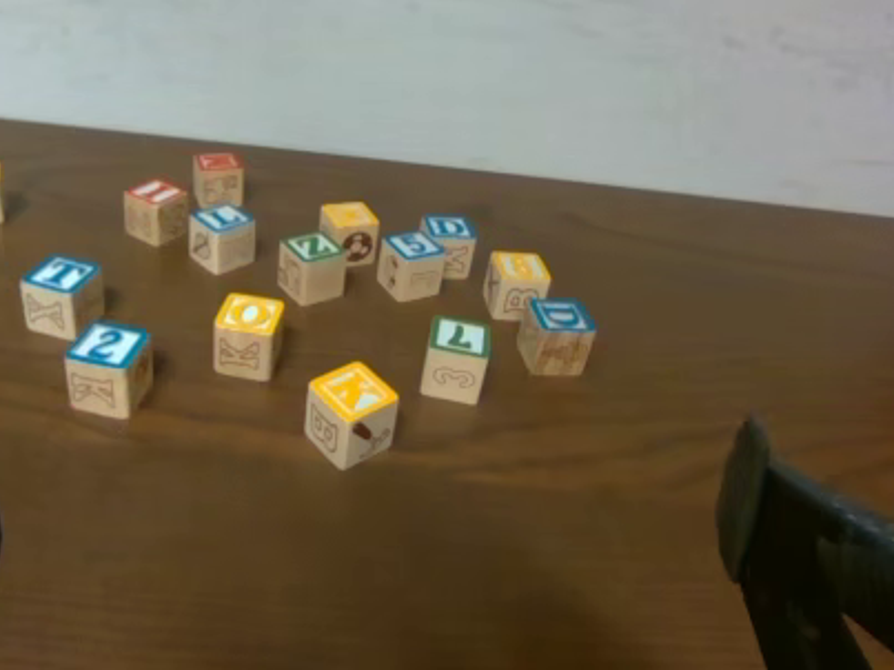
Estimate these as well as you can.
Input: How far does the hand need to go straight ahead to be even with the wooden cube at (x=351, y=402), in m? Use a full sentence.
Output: Depth-wise, along the approach, the wooden cube at (x=351, y=402) lies in front of the fingers by 0.186 m.
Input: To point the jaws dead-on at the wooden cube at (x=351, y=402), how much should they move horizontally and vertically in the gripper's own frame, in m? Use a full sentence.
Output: The sideways and vertical offset from the gripper's axis to the wooden cube at (x=351, y=402) is 0.002 m to the left and 0.110 m down.
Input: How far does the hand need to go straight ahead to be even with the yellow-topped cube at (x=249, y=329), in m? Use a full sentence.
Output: Depth-wise, along the approach, the yellow-topped cube at (x=249, y=329) lies in front of the fingers by 0.233 m.
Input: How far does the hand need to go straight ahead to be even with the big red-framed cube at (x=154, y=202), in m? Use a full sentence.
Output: Depth-wise, along the approach, the big red-framed cube at (x=154, y=202) lies in front of the fingers by 0.351 m.
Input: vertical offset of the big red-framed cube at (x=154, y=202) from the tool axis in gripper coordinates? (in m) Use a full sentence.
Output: The gripper's vertical error to the big red-framed cube at (x=154, y=202), expressed in its own frame, is 0.078 m down.
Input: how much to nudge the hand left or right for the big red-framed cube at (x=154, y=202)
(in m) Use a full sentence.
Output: Laterally, the big red-framed cube at (x=154, y=202) lies away from the gripper tips by 0.126 m to the left.
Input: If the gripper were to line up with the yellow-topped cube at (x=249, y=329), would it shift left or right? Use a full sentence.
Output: Horizontally, the yellow-topped cube at (x=249, y=329) is offset from the gripper to the left.
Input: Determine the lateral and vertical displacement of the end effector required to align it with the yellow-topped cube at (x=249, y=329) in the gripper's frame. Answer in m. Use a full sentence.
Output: To center the yellow-topped cube at (x=249, y=329) on the tool axis, the gripper moves 0.051 m to the left and 0.101 m down.
